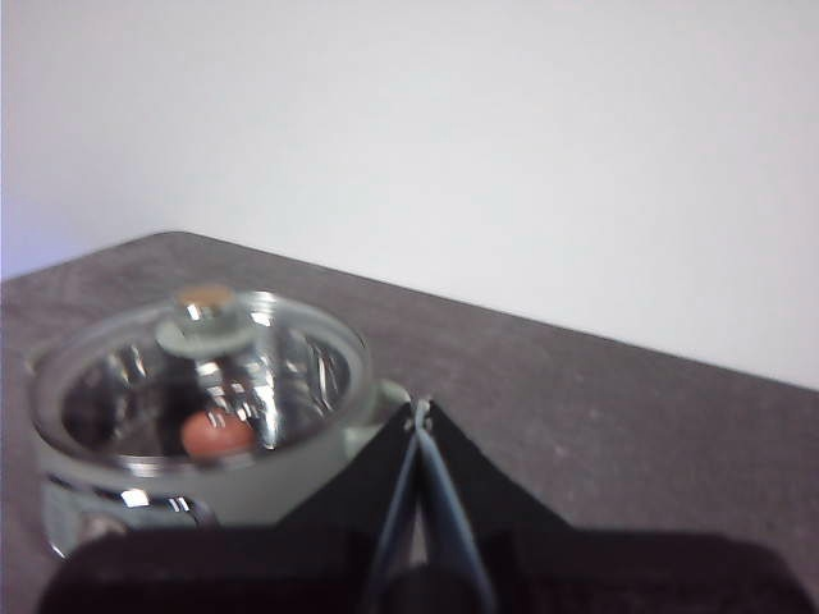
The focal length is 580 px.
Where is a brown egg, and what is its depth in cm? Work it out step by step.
Location: (211, 434)
Opposite edges: (181, 439), (249, 425)
Size in pixels = √((249 - 181)² + (439 - 425)²) = 69 px
Real size ≈ 5.2 cm
Depth = focal length · real size / size in pixels = 580 · 5.2 / 69 = 43.7 cm
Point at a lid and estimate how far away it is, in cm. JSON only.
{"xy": [274, 386], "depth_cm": 52.2}
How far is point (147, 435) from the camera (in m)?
0.50
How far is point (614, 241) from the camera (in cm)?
74.8
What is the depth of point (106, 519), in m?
0.34
